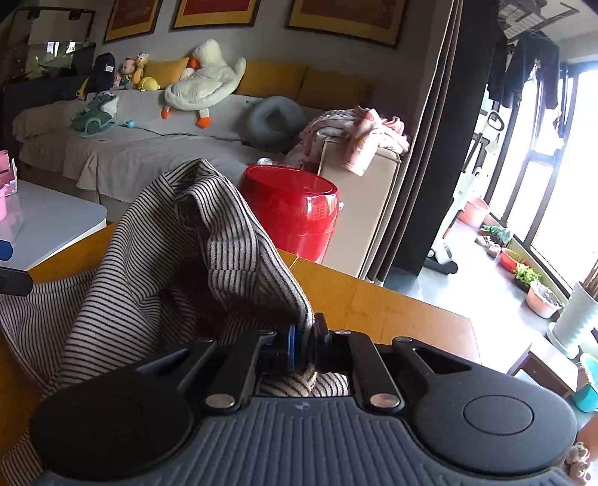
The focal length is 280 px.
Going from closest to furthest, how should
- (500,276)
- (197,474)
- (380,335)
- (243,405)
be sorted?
(197,474), (243,405), (380,335), (500,276)

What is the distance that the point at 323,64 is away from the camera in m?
1.380

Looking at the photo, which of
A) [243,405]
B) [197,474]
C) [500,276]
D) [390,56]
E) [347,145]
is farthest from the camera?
[500,276]

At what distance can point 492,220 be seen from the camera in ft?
9.570

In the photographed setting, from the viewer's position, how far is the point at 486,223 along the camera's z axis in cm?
299.4

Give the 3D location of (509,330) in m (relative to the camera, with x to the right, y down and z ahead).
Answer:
(1.219, 0.454, 1.262)

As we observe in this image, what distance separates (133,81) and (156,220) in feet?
7.383

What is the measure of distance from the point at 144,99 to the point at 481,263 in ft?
9.518

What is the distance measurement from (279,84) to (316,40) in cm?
38.1

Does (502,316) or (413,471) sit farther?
(502,316)

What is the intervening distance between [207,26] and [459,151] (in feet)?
5.938

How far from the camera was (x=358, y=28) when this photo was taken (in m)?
1.231

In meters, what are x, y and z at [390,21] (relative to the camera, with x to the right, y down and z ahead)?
(0.524, -1.366, 1.164)

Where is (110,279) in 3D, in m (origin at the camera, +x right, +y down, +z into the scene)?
(-0.127, 0.018, 0.153)

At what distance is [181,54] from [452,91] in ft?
5.866

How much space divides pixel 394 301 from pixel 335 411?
1.038ft

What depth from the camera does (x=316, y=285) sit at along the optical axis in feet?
1.128

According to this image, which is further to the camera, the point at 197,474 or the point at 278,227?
the point at 278,227

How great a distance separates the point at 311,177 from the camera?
0.698 m

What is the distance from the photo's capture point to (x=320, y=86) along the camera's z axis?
1.403m

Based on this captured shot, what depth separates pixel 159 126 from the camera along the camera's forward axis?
1.505m

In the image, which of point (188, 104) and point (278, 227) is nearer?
point (278, 227)

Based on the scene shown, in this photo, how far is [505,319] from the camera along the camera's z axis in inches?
53.53
